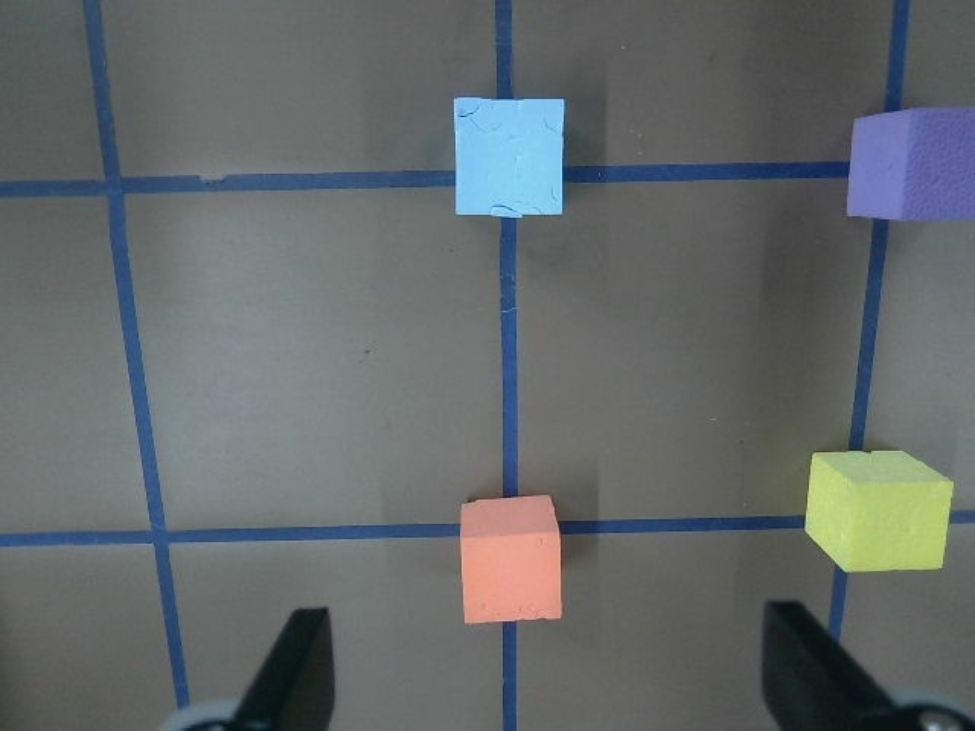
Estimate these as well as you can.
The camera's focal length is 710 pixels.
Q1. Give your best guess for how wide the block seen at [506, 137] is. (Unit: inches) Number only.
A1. 2.2

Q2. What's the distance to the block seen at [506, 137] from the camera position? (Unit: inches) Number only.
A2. 14.9

